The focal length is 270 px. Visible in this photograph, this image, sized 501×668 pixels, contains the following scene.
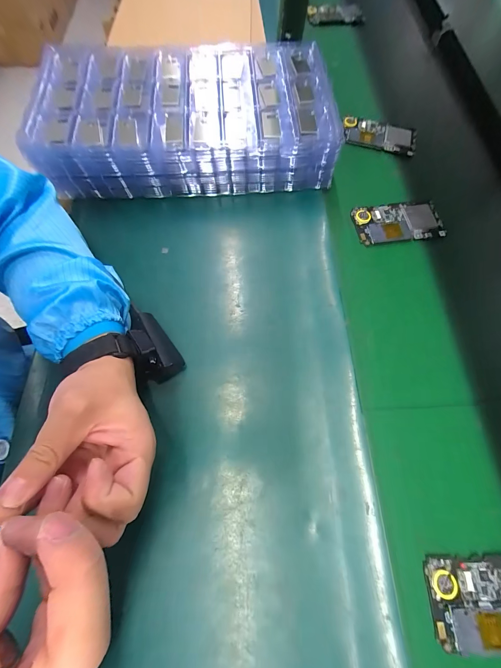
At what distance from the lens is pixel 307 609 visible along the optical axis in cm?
22.8

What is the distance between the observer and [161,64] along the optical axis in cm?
38.6

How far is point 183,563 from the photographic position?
0.238 m

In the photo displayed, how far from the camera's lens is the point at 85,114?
34.4cm

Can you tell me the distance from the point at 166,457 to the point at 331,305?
0.249 m

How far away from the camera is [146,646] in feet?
0.719

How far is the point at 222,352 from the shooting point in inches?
12.01

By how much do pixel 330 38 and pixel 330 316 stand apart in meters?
0.669

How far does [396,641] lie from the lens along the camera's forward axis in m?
0.217

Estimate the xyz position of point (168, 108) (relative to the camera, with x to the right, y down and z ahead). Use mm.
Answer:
(-108, -296, 350)

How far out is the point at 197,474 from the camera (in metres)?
0.266

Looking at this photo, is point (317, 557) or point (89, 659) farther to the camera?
point (317, 557)

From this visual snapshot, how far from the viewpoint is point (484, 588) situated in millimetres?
239

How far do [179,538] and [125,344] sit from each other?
186 mm

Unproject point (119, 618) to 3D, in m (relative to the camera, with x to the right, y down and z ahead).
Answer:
(-0.109, 0.238, 0.223)

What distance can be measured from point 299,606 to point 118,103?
0.587m

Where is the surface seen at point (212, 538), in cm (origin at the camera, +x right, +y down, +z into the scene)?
(-3.5, 18.9, 24.6)

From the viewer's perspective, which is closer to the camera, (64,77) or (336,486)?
(336,486)

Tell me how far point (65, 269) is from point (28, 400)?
148 millimetres

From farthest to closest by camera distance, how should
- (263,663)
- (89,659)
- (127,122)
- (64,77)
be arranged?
(64,77), (127,122), (263,663), (89,659)

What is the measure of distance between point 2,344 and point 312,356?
372 millimetres

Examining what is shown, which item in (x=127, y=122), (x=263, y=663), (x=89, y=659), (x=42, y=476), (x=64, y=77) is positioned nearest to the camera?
(x=89, y=659)
